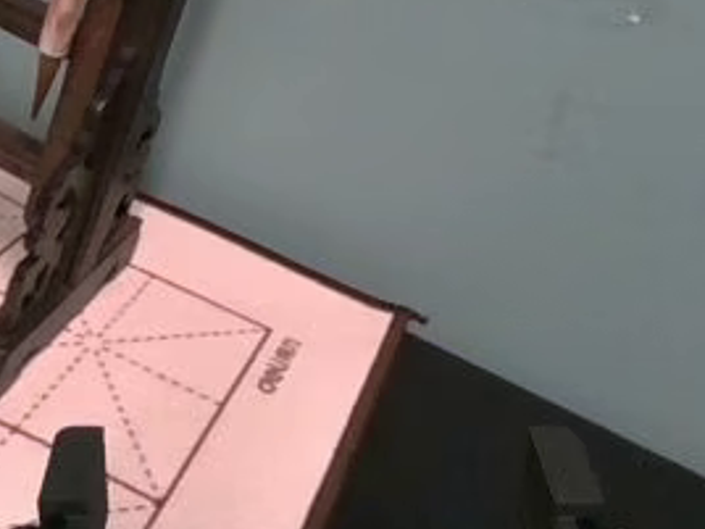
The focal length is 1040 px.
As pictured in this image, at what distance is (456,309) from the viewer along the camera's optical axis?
448mm

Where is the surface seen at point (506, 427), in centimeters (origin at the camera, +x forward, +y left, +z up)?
(40.2, -5.7, -6.0)

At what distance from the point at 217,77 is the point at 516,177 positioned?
0.13 m

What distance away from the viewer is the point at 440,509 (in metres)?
0.35

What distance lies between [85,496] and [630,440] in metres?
0.34

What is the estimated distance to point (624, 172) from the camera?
407 mm

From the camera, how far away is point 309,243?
1.476 ft

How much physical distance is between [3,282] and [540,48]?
21.7 cm

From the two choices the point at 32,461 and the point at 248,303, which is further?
the point at 248,303

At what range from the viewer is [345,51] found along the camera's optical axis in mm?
410

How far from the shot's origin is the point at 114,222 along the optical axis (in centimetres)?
35.7

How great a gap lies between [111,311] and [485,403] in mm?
146

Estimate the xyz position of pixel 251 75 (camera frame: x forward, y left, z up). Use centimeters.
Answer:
(42.2, 4.2, 7.9)

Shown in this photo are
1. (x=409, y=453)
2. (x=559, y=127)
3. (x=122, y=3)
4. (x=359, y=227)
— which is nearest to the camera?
(x=122, y=3)

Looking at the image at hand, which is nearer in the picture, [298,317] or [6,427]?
[6,427]

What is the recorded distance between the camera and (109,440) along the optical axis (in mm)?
324

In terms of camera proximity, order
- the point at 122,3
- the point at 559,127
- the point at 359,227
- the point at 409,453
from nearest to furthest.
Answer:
1. the point at 122,3
2. the point at 409,453
3. the point at 559,127
4. the point at 359,227

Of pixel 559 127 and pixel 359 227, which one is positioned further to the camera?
pixel 359 227

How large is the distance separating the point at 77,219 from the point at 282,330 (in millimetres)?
107

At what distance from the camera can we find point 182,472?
0.33 metres

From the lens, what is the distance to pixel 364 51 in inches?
16.08

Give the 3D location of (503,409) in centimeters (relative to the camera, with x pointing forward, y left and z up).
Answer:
(41.0, -5.7, -5.4)

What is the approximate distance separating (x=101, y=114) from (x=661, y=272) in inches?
9.32
